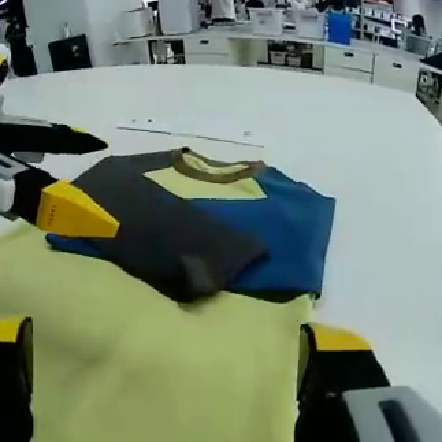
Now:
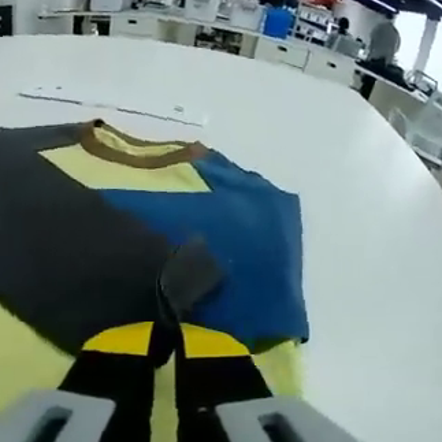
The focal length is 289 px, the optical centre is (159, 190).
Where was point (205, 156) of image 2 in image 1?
[265, 172]
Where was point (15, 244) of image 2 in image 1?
[134, 234]
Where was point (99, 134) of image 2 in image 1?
[186, 159]
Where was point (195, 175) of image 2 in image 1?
[256, 187]
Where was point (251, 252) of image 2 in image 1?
[290, 237]
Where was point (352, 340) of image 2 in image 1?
[360, 300]
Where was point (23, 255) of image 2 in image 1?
[140, 241]
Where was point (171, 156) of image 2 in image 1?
[240, 173]
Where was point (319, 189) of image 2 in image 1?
[354, 192]
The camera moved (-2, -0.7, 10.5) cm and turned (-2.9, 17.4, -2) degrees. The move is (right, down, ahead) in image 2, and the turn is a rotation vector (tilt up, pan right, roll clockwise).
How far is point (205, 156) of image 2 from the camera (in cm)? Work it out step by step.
Same point in image 1: (265, 172)
Lens distortion: too large to triangulate
Depth ≈ 28.6 cm
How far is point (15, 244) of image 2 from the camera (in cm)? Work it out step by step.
Same point in image 1: (134, 234)
Lens distortion: too large to triangulate
Depth ≈ 17.6 cm
